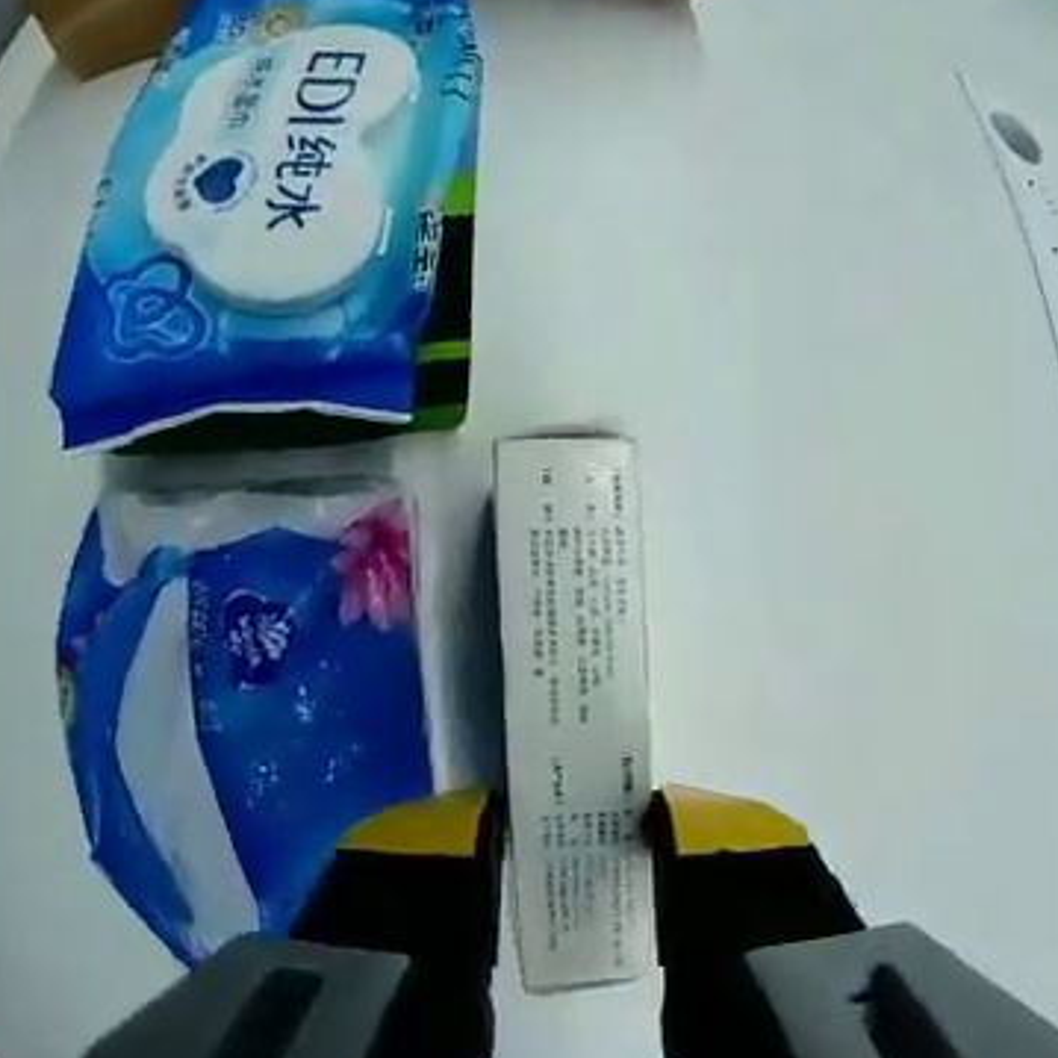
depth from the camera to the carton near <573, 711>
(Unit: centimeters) 11.2
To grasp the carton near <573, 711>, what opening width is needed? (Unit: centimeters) 2.7
